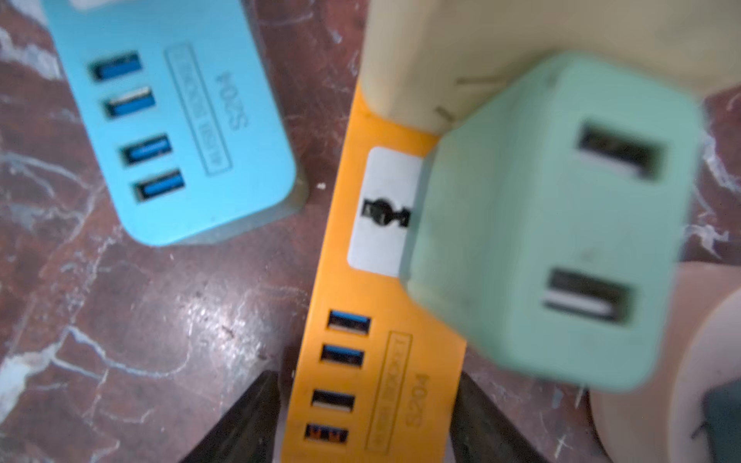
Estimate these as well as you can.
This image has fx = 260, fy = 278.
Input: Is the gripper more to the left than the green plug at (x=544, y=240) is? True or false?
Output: true
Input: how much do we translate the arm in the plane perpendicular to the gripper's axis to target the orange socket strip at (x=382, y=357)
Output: 0.5 cm to the right and 2.3 cm up, then it's aligned.
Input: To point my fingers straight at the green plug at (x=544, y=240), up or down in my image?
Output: Needs to go up.
